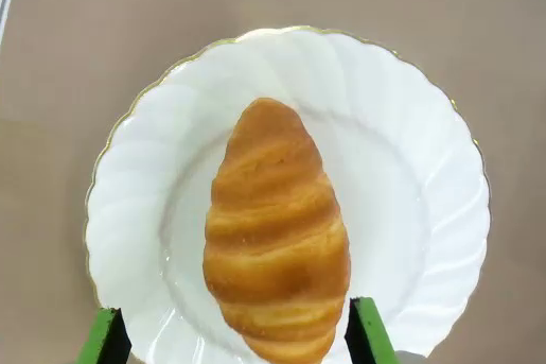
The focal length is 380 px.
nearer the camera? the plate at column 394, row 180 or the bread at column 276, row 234 bread
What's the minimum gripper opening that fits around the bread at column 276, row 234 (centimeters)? 6.3
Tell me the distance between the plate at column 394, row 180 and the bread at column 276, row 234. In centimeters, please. 7.5
